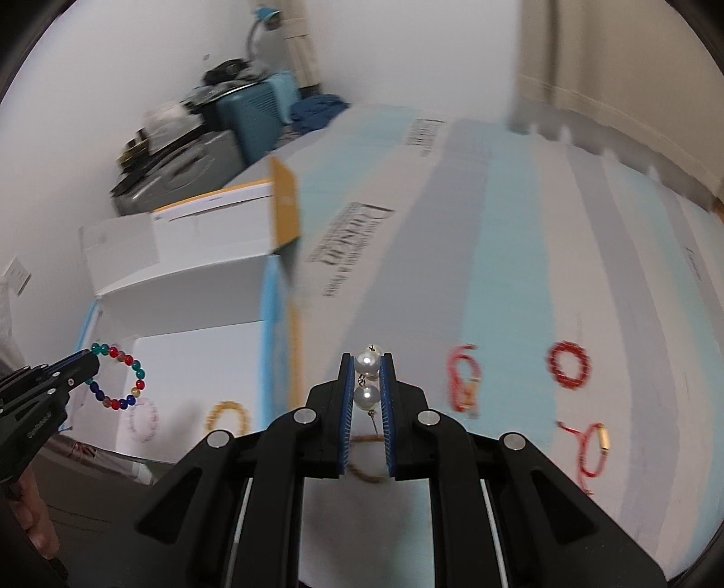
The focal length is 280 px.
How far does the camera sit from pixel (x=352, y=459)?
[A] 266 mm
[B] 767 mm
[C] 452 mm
A
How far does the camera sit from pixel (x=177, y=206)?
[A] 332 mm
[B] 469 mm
B
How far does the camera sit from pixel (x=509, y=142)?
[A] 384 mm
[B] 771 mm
B
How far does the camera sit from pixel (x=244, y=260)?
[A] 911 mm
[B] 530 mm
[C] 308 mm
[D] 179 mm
C
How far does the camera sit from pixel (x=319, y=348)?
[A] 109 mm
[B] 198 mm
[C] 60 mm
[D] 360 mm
D
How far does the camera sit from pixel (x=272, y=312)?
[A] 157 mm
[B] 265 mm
B
